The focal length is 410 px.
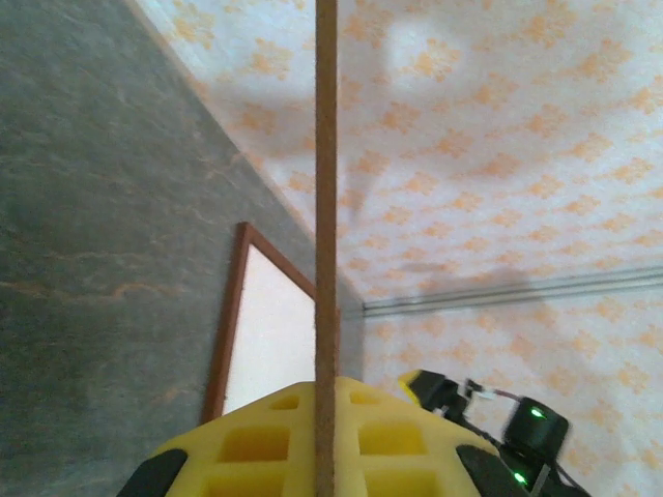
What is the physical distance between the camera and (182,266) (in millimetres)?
437

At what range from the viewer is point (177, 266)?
1.412ft

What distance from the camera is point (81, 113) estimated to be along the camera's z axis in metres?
0.349

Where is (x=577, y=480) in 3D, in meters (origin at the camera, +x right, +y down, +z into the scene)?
(0.459, 0.424, 0.738)

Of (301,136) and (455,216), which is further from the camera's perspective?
(455,216)

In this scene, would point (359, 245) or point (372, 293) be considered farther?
point (372, 293)

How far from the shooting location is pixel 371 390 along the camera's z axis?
0.274ft

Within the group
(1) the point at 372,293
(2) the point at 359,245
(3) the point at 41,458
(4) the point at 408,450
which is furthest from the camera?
(1) the point at 372,293

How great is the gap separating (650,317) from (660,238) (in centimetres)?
17.3

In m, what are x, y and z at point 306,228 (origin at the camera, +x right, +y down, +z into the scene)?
(-0.038, -0.039, 0.760)

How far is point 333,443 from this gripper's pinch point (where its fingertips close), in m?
0.032

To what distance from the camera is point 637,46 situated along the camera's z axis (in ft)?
1.492

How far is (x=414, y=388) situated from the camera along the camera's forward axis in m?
0.575

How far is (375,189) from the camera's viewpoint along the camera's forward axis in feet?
2.259

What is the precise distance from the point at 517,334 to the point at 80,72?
0.916 m

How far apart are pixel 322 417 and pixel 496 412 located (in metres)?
0.919

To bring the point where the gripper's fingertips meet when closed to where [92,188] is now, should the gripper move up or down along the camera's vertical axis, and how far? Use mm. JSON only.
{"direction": "up", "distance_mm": 87}

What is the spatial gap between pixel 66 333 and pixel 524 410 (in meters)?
0.545

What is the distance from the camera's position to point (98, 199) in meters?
0.352

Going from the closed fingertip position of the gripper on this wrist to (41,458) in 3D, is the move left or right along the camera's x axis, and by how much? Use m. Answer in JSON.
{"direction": "left", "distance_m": 0.197}

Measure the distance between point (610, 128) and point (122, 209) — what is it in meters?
0.618

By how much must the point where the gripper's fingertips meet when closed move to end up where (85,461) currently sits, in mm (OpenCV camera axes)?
(-183, 126, 211)

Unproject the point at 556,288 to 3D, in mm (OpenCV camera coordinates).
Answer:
(511, 86, 898)

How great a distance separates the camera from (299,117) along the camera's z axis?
567mm

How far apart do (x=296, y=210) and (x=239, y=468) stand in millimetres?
680

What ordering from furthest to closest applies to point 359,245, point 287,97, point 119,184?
point 359,245, point 287,97, point 119,184
